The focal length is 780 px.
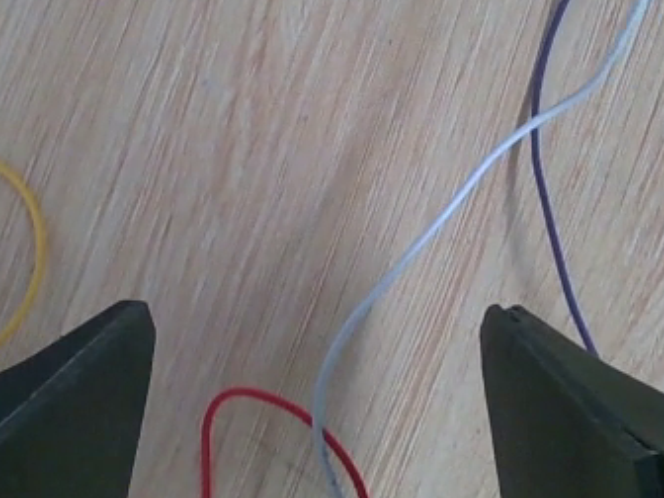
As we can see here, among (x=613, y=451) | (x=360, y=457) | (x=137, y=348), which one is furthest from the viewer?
(x=360, y=457)

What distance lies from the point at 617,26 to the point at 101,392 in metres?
0.163

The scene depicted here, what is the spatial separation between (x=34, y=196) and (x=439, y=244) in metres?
0.104

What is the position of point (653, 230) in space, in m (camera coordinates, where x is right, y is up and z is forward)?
(0.080, 0.005, 0.195)

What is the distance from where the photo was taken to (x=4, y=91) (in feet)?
0.661

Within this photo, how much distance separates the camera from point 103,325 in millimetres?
127

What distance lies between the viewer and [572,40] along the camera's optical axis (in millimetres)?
204

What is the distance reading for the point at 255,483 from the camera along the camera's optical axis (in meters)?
0.184

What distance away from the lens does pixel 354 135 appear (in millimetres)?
199

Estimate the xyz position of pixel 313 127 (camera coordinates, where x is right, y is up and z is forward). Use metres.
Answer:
(-0.005, 0.032, 0.200)

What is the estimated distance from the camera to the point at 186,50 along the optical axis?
204 mm

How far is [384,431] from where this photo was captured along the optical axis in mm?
186

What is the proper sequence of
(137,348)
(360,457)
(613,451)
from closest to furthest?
1. (613,451)
2. (137,348)
3. (360,457)

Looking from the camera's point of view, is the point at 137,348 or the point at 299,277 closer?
the point at 137,348

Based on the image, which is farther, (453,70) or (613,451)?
(453,70)

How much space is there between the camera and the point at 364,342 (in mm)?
190

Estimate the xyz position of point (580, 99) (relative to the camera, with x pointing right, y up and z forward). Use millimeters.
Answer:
(64, 39, 201)

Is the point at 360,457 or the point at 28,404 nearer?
the point at 28,404

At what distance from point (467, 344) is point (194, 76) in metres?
0.098

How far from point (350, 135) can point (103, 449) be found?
4.33 inches

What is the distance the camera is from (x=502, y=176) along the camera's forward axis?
198 mm

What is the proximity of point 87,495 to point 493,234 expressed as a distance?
0.395 feet

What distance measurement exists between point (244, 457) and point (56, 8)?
0.128 metres
